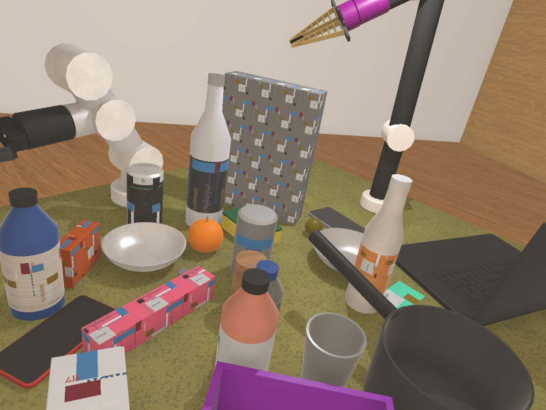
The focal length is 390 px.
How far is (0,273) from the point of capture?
23.61 inches

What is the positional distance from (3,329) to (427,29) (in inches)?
35.90

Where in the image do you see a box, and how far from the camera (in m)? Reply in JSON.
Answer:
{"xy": [80, 251], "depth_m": 0.596}

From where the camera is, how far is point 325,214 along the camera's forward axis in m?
0.94

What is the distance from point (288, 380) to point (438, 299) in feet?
1.33

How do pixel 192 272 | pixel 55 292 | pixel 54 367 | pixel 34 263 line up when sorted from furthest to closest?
pixel 192 272 → pixel 55 292 → pixel 34 263 → pixel 54 367

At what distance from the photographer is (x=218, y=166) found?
2.450 feet

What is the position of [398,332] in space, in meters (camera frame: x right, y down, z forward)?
(0.175, 0.176, 0.546)

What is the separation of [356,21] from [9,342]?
82.4 cm

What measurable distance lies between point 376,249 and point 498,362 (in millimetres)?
209

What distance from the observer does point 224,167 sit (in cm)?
76.1

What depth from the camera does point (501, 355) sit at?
49.5 centimetres

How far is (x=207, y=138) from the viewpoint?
0.72 metres

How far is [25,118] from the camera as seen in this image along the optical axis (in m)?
0.64

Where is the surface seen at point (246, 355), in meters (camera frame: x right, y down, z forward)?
(-0.029, 0.165, 0.433)

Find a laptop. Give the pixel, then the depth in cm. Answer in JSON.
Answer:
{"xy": [478, 272], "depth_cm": 79.6}

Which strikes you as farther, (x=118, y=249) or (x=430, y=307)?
(x=118, y=249)

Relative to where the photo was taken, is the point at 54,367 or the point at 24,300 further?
the point at 24,300

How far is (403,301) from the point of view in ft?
2.28

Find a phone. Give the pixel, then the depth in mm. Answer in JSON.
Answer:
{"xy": [49, 342], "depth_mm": 493}
